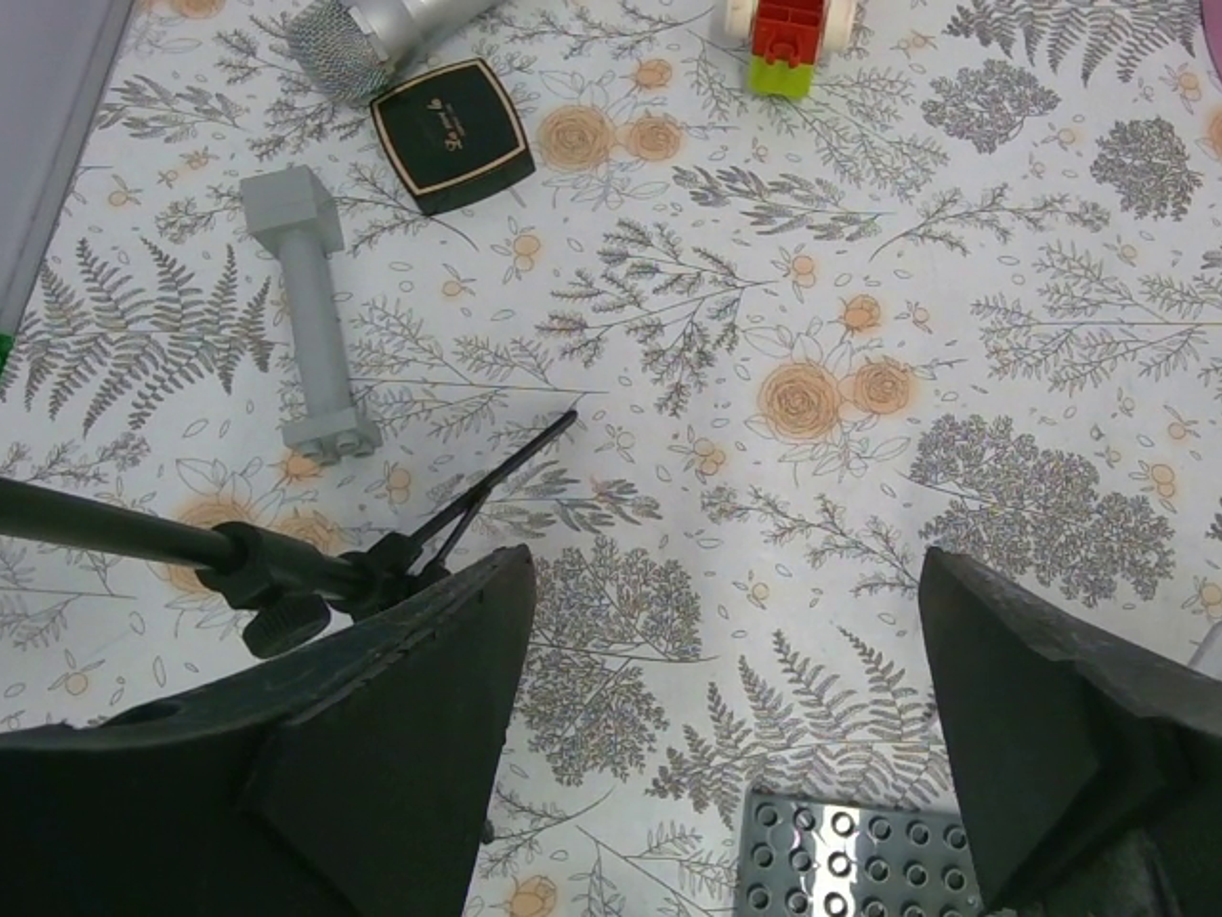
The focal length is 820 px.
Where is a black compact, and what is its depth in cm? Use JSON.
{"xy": [445, 115], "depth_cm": 40.4}
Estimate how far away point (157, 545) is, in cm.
18.6
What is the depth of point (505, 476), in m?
0.359
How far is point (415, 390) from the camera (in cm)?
39.1
